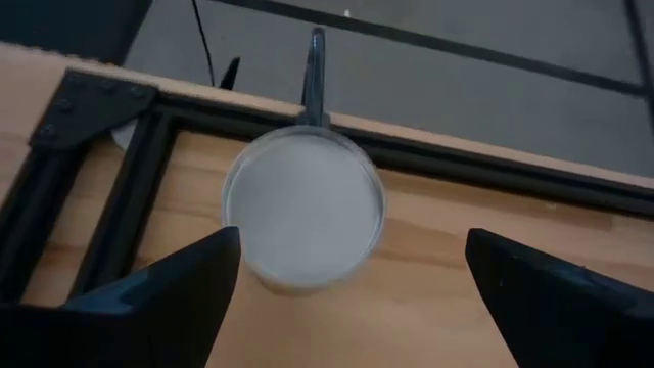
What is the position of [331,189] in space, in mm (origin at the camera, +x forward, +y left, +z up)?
(136, -1, -1)

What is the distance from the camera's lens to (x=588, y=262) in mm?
249

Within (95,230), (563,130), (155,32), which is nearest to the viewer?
(95,230)

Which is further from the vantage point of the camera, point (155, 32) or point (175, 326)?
point (155, 32)

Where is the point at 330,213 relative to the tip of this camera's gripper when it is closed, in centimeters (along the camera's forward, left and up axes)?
(2.4, 1.0, 0.9)

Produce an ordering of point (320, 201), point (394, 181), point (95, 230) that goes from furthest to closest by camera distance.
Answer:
point (394, 181) → point (95, 230) → point (320, 201)

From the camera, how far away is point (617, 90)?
1441 mm

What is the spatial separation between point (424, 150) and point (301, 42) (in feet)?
3.702

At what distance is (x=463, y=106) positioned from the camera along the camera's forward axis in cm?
124.9

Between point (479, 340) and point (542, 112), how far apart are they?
136.5 cm

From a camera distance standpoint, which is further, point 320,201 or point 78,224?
point 78,224

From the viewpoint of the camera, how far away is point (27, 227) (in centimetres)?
19.3

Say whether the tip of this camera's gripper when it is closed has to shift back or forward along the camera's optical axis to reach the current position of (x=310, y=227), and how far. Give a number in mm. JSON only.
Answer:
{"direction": "forward", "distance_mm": 21}

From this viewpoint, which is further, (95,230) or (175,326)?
(95,230)

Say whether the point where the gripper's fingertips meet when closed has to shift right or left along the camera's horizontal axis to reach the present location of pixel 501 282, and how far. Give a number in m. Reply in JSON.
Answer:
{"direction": "right", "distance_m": 0.036}

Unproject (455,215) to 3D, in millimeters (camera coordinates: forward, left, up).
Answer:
(247, -94, -21)

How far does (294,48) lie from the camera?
47.78 inches

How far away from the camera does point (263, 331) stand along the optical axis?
0.671 feet

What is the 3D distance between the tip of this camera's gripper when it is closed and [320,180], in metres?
0.038

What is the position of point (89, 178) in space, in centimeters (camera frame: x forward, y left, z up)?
(21.4, 15.6, 0.6)

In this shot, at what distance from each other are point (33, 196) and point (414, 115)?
3.778ft

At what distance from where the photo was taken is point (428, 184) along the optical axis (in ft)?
0.829

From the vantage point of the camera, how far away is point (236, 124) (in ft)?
0.769

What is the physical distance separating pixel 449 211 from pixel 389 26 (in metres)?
1.326

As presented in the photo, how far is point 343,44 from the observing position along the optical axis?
1.258m

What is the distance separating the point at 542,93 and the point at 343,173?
1.515m

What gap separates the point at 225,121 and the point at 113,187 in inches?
3.25
